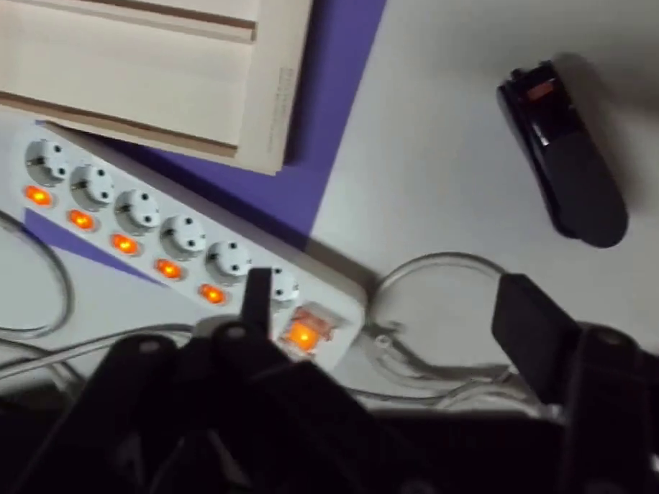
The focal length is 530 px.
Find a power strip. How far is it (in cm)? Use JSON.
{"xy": [145, 219], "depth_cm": 43.7}
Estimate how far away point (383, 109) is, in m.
0.401
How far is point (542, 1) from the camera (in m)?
0.360
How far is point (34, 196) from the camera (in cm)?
43.5
